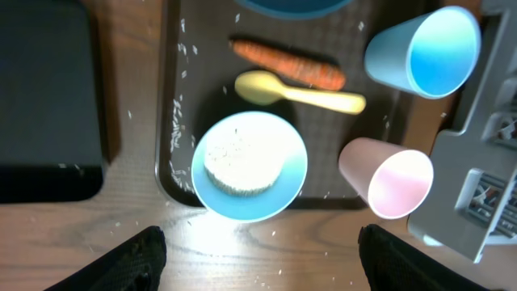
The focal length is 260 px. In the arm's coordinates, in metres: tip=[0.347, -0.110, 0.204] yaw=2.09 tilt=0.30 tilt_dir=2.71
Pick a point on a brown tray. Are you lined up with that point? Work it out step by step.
Brown tray: at (329, 36)
Where the gripper would land: (217, 130)
Gap right in the picture ≈ 0.129 m
Gap up in the picture ≈ 0.095 m
Picture right, in the arm's axes = (cos(yaw), sin(yaw)) = (cos(2.09), sin(2.09)) = (-0.496, 0.868)
Picture up, in the arm's axes = (-sin(yaw), cos(yaw)) = (-0.868, -0.496)
Move = gap right × picture right + gap up × picture up = 0.129 × (-0.496, 0.868) + 0.095 × (-0.868, -0.496) = (-0.146, 0.065) m
Goal = tip + move = (0.347, -0.110) + (-0.146, 0.065) = (0.201, -0.045) m
Distance to move = √((-0.146)² + 0.065²) = 0.160 m
Lined up (within 0.02 m)? 0.160 ≥ 0.02, so no
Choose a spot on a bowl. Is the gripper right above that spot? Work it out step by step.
Bowl: at (246, 209)
Where the gripper would land: (217, 130)
Gap right in the picture ≈ 0.030 m
Gap up in the picture ≈ -0.094 m
Picture right, in the arm's axes = (cos(yaw), sin(yaw)) = (cos(2.09), sin(2.09)) = (-0.496, 0.868)
Picture up, in the arm's axes = (-sin(yaw), cos(yaw)) = (-0.868, -0.496)
Move = gap right × picture right + gap up × picture up = 0.030 × (-0.496, 0.868) + (-0.094) × (-0.868, -0.496) = (0.067, 0.073) m
Goal = tip + move = (0.347, -0.110) + (0.067, 0.073) = (0.414, -0.037) m
Distance to move = √(0.067² + 0.073²) = 0.099 m
Lined up (within 0.02 m)? 0.099 ≥ 0.02, so no
